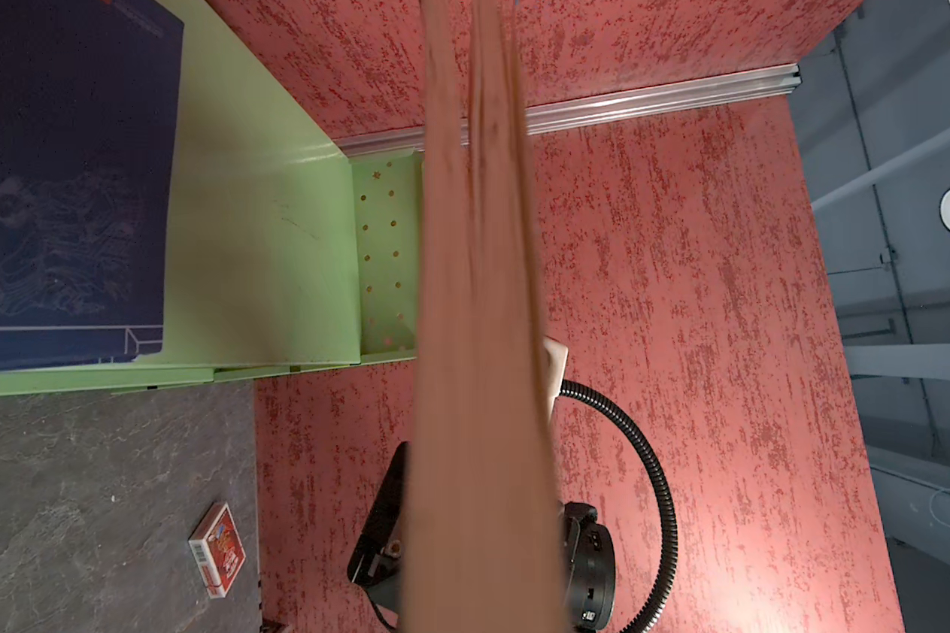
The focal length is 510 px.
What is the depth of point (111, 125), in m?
0.182
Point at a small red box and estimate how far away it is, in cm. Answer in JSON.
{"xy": [217, 547], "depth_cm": 64.8}
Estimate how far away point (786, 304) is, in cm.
81.4
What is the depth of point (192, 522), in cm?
63.2
